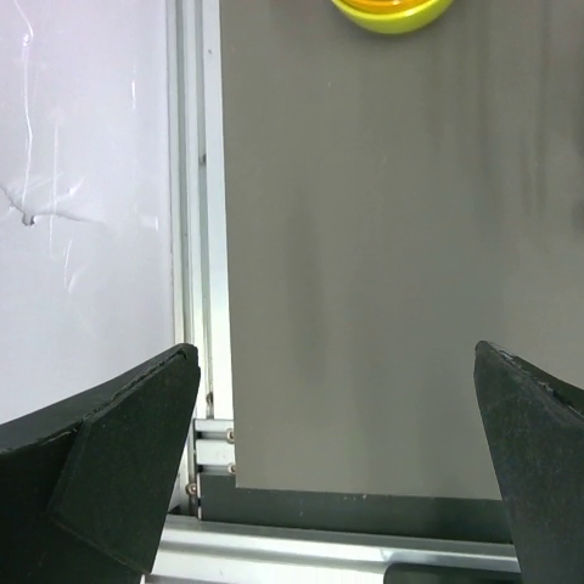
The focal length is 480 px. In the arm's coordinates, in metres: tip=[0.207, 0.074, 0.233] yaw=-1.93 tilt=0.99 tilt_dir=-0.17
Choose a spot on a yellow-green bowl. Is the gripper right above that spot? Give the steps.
Yellow-green bowl: pixel (406, 21)
Spot straight below the gripper: (417, 343)
Error right in the image: about 0.005 m (measured parallel to the ground, though from here the point appears left of the landing spot)
Error up in the image: about 0.220 m
Image right, in the arm's axes = (cos(yaw), sin(yaw)) = (cos(-1.93), sin(-1.93)) = (-0.352, -0.936)
Image up, in the arm's axes = (-sin(yaw), cos(yaw)) = (0.936, -0.352)
Move = error right * image right + error up * image up = 0.005 * (-0.352, -0.936) + 0.220 * (0.936, -0.352) = (0.204, -0.082) m
Target = tip + move = (0.207, 0.074) + (0.204, -0.082) = (0.411, -0.008) m
Length of the move = sqrt(0.204^2 + (-0.082)^2) = 0.220 m
Lined up (within 0.02 m)? 0.220 >= 0.02, so no
